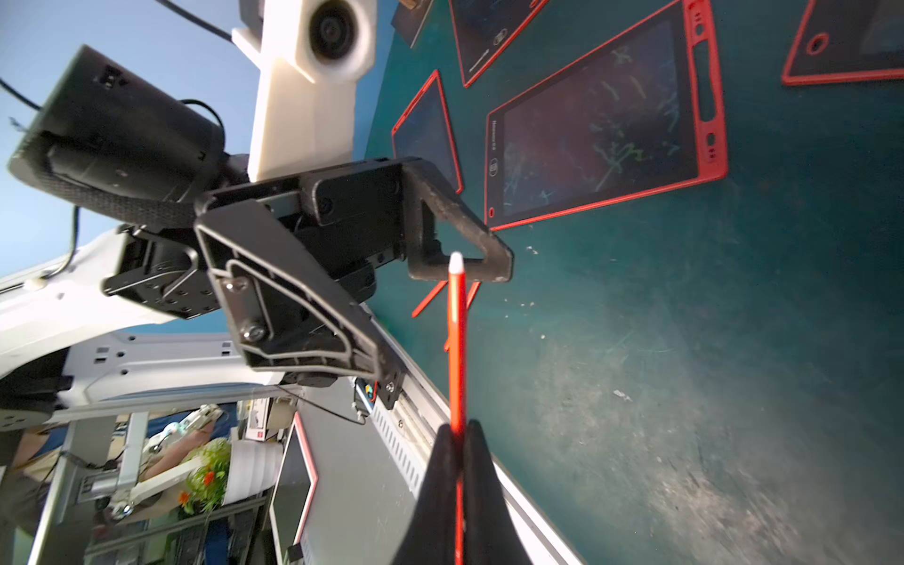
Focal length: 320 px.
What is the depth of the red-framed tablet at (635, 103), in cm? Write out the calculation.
True size ≈ 22.3 cm
Edges: (486, 138), (721, 84)
Apparent size = √((721 − 486)² + (138 − 84)²) = 241 px
Distance = focal length × true size ÷ apparent size = 320 × 22.3 ÷ 241 = 29.6 cm
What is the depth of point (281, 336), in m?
0.134
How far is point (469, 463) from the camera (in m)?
0.082
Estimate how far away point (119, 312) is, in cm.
26.3
